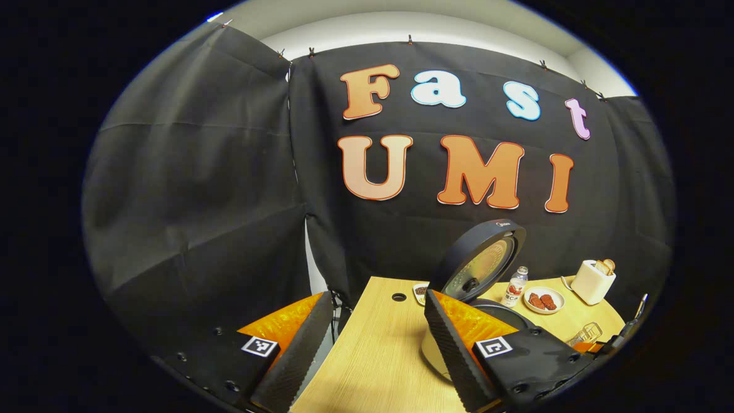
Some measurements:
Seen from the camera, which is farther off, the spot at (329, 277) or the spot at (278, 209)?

The spot at (329, 277).

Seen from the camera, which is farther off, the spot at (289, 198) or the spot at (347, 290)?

The spot at (347, 290).

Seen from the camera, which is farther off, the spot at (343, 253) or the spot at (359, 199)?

The spot at (343, 253).

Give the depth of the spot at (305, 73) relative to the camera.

82.5 cm.

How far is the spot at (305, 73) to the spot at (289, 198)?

79.1 cm.

